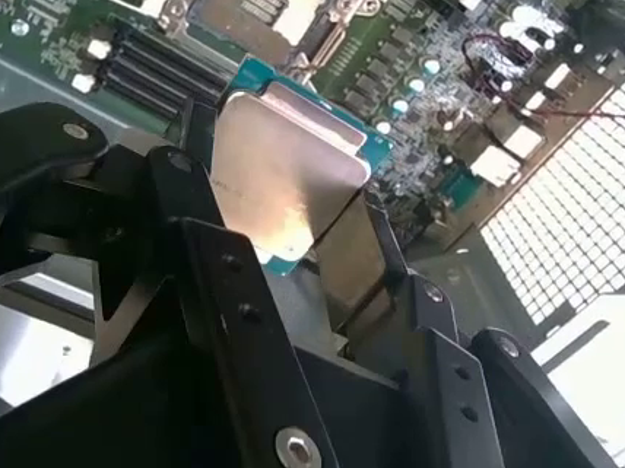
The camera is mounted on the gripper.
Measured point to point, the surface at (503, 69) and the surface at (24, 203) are 278 millimetres apart.
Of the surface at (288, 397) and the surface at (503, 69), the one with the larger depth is the surface at (503, 69).
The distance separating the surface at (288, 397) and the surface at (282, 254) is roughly 94 millimetres.
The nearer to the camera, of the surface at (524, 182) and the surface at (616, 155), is the surface at (616, 155).
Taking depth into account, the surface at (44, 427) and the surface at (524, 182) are 296 millimetres apart.
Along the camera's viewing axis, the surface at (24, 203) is 90 millimetres out.
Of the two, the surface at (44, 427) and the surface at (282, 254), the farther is the surface at (282, 254).
